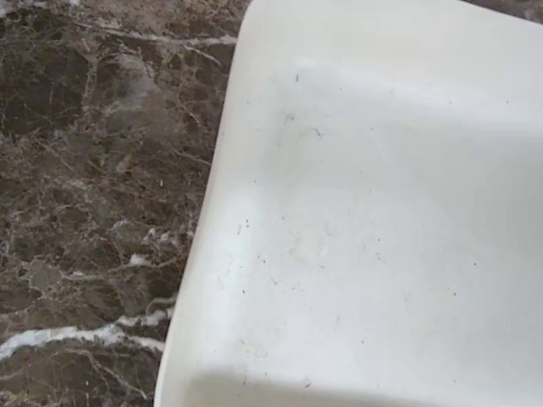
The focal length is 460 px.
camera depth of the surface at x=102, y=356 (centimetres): 26.1
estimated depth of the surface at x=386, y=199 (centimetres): 29.5
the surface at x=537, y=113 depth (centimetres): 31.6
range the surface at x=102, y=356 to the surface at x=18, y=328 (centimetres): 4.6
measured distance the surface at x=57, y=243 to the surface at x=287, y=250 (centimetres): 13.2
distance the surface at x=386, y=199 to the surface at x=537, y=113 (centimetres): 13.2
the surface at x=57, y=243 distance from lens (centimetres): 27.1
